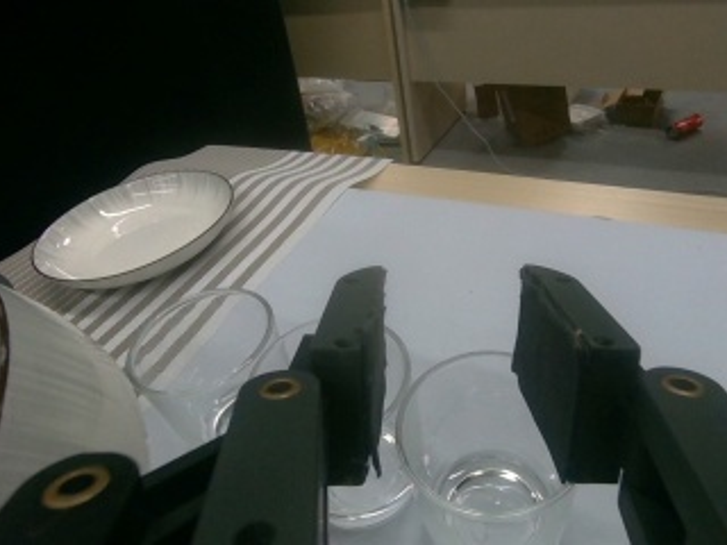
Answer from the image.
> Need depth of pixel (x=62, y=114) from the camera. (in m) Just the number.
0.92
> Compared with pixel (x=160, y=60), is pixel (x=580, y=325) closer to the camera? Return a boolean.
true
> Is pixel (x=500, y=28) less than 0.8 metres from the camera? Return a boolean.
false
